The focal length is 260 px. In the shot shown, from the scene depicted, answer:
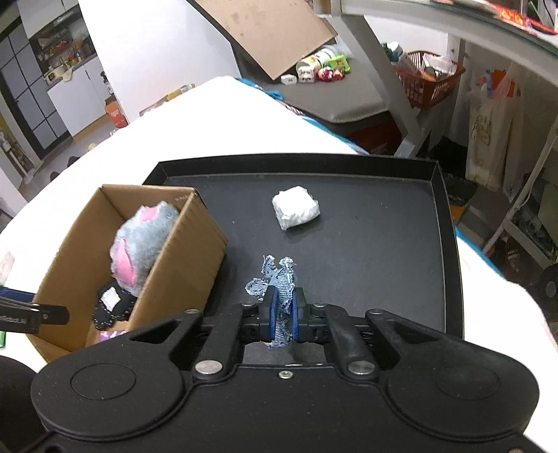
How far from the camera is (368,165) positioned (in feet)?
1.020

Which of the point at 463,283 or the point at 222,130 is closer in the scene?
the point at 463,283

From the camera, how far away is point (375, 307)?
0.749ft

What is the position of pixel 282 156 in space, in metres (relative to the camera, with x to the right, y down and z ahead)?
(-0.005, -0.097, 0.333)

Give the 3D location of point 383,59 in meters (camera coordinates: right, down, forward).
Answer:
(0.169, -0.297, 0.356)

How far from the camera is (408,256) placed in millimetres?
251

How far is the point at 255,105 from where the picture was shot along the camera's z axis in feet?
1.659

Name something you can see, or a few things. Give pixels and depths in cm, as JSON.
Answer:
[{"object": "blue denim fabric toy", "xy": [279, 278], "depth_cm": 13.7}, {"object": "black tray", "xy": [383, 244], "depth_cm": 26.5}, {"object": "white-covered table", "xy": [227, 115], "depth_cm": 50.7}, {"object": "red basket", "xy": [429, 80], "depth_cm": 39.7}, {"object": "cardboard box", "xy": [188, 244], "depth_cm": 21.1}]

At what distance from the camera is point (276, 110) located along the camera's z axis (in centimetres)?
46.9

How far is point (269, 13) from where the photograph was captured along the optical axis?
601 millimetres

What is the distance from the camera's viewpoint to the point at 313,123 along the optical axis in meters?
0.430

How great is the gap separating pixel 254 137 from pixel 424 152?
0.503 metres

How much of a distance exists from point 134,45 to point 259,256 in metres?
1.607

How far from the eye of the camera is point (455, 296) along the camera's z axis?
0.198 meters

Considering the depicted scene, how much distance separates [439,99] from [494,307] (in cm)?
48.8

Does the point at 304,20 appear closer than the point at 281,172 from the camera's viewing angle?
No

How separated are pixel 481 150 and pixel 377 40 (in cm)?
33.3

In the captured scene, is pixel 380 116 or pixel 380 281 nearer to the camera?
pixel 380 281
